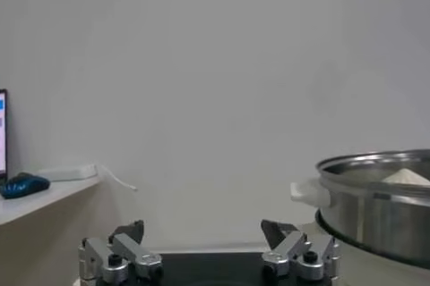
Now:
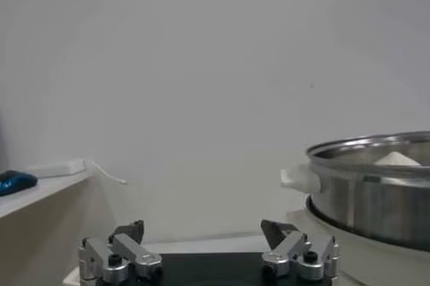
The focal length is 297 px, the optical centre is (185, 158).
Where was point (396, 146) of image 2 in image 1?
[407, 162]
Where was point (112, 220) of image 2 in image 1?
[120, 225]
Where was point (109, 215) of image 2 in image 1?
[117, 220]
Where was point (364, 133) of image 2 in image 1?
[373, 149]
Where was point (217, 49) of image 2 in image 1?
[229, 61]
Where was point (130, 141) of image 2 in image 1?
[141, 148]
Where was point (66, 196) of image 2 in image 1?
[76, 199]
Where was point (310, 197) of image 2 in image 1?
[319, 211]
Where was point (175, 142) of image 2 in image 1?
[185, 150]
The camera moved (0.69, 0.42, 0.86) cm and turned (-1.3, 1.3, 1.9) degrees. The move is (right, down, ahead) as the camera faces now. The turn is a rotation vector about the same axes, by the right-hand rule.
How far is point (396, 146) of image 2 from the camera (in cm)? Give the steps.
Same point in image 1: (407, 162)
Lens distortion: small
With the camera's turn undone = (407, 162) rotated by (1.3, -1.3, -1.9) degrees = (397, 148)
Shift in y = 148 - 146 = 2 px, too small to triangulate
Depth ≈ 45.8 cm
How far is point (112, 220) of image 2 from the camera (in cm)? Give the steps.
Same point in image 1: (120, 225)
Lens distortion: small
With the camera's turn undone = (120, 225) rotated by (1.3, -1.3, -1.9) degrees = (115, 221)
Shift in x = 115 - 112 = 3 px, too small to triangulate
Depth ≈ 76.8 cm
